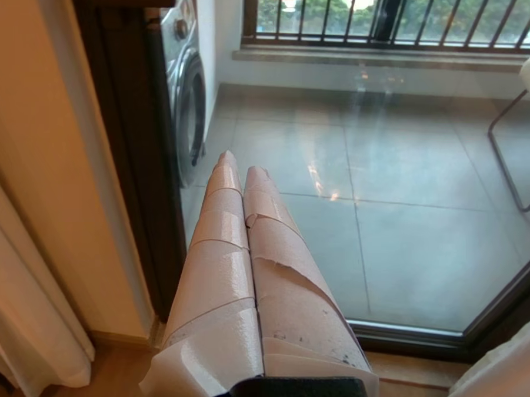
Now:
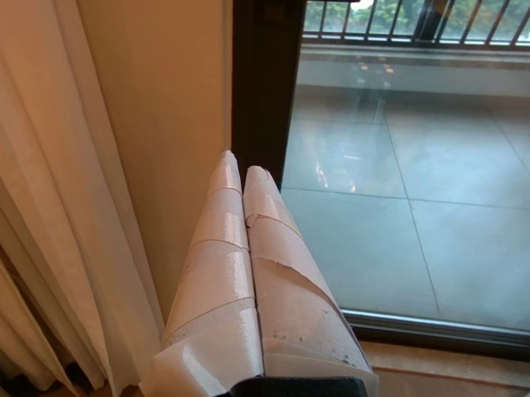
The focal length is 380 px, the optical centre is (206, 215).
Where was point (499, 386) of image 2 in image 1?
[416, 385]
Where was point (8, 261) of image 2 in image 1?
out of view
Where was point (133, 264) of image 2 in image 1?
[21, 264]
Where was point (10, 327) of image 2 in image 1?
out of view
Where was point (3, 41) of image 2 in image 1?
out of view
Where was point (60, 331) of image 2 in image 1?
out of view
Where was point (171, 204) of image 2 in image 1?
[50, 205]
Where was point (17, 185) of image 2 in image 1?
out of view
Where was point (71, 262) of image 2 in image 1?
out of view
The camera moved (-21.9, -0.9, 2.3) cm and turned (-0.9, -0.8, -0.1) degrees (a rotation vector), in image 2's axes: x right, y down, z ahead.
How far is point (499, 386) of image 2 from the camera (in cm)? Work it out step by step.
Match in image 1: (416, 385)
Lens distortion: too large to triangulate
Depth by eye ≈ 108.1 cm
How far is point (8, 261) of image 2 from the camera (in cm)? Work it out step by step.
Match in image 1: out of view, so can't triangulate
Depth by eye ≈ 61.2 cm
